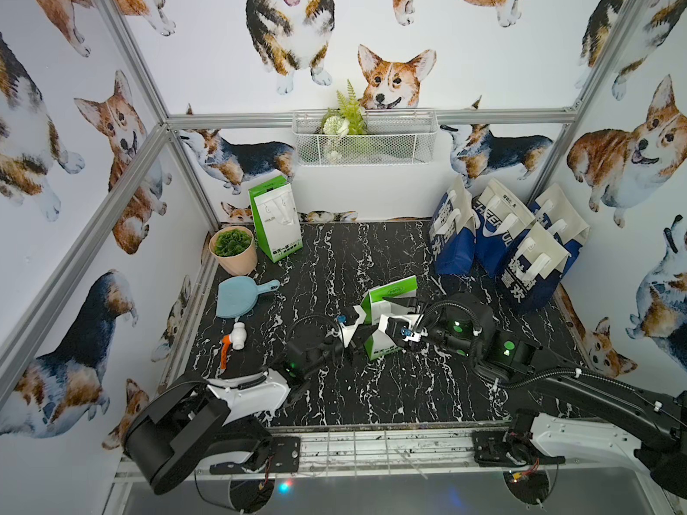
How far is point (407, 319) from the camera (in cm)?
57.0
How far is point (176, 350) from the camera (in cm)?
97.2
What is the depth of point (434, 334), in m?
0.598
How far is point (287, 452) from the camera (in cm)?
75.5
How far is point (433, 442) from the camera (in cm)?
77.3
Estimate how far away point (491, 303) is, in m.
1.013
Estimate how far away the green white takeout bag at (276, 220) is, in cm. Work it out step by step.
Edge pixels: (255, 224), (297, 215)
Actual size: about 13.4 cm
Size in the image = sqrt((297 - 255)^2 + (224 - 215)^2) = 43 px
Focal length: about 320 px
Depth = focal length * actual size / size in the image = 320 * 13.4 / 43 = 99.7 cm
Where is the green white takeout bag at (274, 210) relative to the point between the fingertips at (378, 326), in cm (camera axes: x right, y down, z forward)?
-29.9, -30.5, 18.3
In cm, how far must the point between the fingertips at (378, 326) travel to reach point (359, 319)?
11.9
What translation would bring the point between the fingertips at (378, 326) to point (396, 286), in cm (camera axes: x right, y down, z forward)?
3.7, -10.2, -4.8
